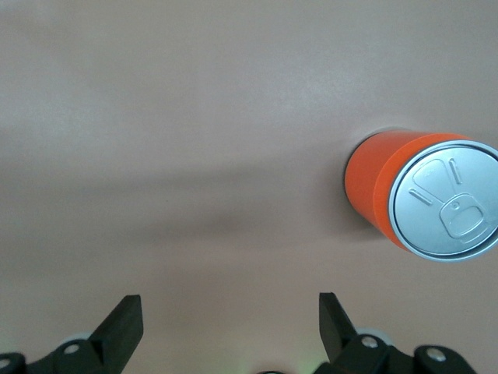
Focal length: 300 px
Along the direction of approach, how far does the can lie ahead of the tips? No need to be exact.
9 inches.
how much do we shift the wrist sideways to center the fingers on the can
No need to be exact.
Right 9 inches.
